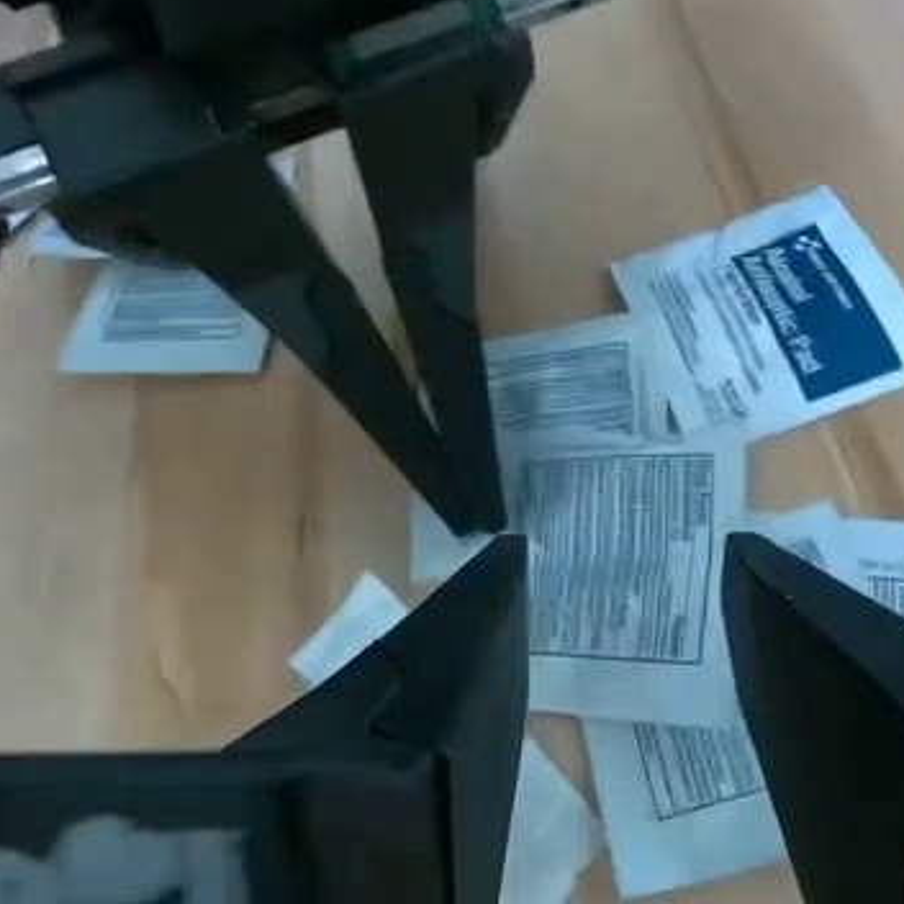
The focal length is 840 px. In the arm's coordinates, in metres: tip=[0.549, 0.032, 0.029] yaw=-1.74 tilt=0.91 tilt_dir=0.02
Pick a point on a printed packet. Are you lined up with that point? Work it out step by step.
Printed packet: at (609, 558)
Spot straight below the gripper: (678, 651)
Error right in the image ≈ -0.011 m
Error up in the image ≈ 0.016 m
Image right, in the arm's axes = (cos(yaw), sin(yaw)) = (cos(-1.74), sin(-1.74)) = (-0.168, -0.986)
Image up, in the arm's axes = (-sin(yaw), cos(yaw)) = (0.986, -0.168)
Move = error right × image right + error up × image up = -0.011 × (-0.168, -0.986) + 0.016 × (0.986, -0.168) = (0.018, 0.008) m
New position = tip + move = (0.549, 0.032) + (0.018, 0.008) = (0.567, 0.040) m
Distance to move = √(0.018² + 0.008²) = 0.01970 m
Lined up (within 0.02 m)? 0.01970 < 0.02, so yes
